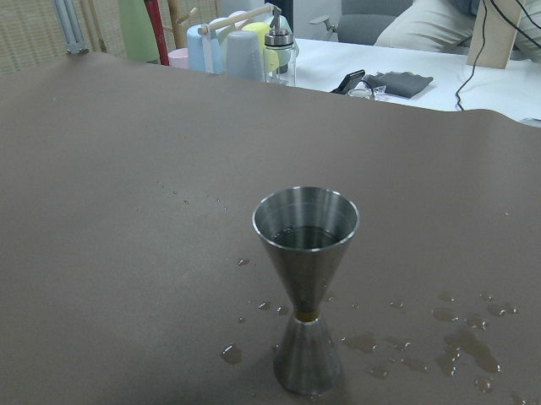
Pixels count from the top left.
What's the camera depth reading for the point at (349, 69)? 1046 millimetres
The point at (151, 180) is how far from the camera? 429 millimetres
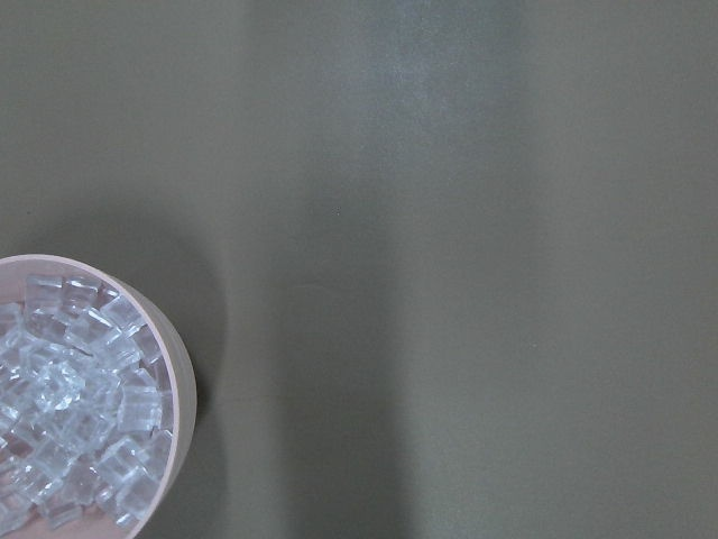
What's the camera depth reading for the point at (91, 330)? 356 millimetres
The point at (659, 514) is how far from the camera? 356 millimetres
